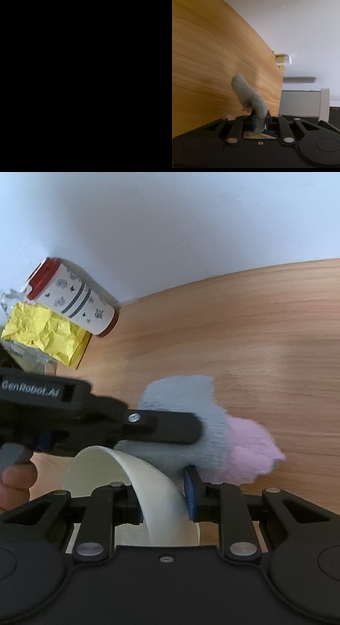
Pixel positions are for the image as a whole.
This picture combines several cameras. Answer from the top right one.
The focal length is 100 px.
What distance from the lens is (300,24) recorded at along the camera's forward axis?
24.5 centimetres

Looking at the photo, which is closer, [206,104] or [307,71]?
[206,104]

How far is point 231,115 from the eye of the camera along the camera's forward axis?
0.243m

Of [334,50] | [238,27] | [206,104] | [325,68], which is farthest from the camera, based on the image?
[325,68]

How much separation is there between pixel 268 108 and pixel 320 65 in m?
0.378

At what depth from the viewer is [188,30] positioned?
0.137 meters

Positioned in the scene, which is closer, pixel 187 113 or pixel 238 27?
pixel 187 113

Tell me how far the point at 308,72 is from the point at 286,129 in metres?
0.612

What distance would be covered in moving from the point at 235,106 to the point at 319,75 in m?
0.617

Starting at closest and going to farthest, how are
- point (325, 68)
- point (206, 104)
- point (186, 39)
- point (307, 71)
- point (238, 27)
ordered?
1. point (186, 39)
2. point (206, 104)
3. point (238, 27)
4. point (325, 68)
5. point (307, 71)

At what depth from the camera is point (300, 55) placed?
0.418m

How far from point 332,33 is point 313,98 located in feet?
1.474

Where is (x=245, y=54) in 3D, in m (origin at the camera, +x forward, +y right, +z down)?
(0.284, -0.034, -0.090)

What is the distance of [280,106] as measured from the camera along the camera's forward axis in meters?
0.656

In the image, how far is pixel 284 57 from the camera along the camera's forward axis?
446 millimetres

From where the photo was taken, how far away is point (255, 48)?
325mm

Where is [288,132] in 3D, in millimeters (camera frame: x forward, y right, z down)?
(63, 24, 37)

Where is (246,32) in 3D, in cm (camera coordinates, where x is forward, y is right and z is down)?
(28.5, -3.1, -16.9)

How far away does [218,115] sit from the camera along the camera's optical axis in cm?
21.0

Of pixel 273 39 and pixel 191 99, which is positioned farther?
pixel 273 39

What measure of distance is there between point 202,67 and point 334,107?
1852mm

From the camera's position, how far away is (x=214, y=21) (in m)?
0.183

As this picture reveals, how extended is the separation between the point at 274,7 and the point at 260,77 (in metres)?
0.243
